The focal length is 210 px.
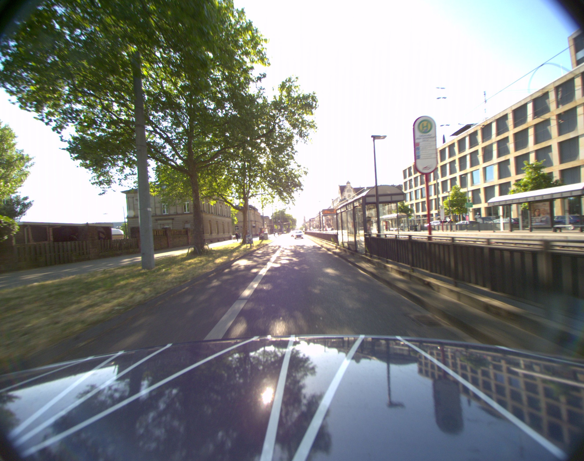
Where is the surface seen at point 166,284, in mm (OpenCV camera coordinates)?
(-4016, 1635, 6503)

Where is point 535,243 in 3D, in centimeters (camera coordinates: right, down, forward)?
(1382, 64, 1167)

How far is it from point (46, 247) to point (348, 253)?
1809 cm

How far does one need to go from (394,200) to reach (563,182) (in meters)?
37.1

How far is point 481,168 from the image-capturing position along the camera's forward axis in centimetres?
3868

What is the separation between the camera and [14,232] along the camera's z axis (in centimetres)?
1099

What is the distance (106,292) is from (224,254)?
9.00 m

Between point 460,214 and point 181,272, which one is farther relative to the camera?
point 460,214

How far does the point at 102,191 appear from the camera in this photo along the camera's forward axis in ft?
49.5

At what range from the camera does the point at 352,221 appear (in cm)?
1039

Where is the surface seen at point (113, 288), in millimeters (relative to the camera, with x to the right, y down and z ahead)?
(-5504, 1703, 6295)

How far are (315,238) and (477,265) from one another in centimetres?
2703

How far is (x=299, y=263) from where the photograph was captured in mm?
10032

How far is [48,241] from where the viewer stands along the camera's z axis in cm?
1366

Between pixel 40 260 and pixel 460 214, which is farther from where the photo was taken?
pixel 460 214

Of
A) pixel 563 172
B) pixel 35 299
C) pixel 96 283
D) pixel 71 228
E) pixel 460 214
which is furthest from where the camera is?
pixel 460 214

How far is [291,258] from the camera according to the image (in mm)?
12145

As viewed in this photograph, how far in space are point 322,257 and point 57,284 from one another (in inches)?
443

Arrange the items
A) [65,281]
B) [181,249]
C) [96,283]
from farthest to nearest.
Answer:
1. [181,249]
2. [65,281]
3. [96,283]

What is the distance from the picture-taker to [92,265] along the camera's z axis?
1273 centimetres

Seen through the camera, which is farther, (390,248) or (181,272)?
(181,272)

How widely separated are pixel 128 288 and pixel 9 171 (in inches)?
1009

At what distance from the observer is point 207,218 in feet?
118
